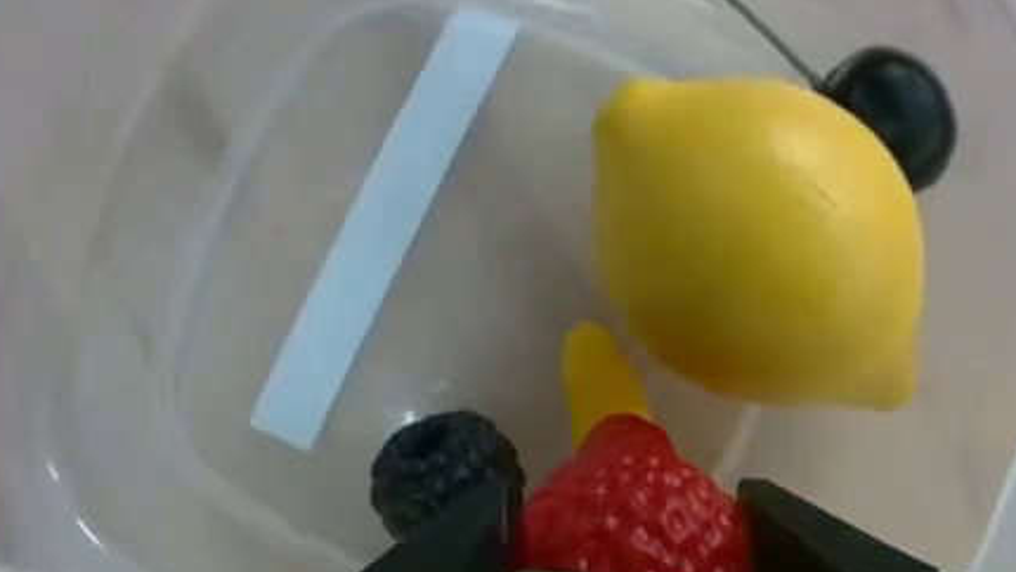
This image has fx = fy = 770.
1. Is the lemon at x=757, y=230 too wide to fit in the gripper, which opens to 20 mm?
Yes.
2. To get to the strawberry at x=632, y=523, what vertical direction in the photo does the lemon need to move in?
down
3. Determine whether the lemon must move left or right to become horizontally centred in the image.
left
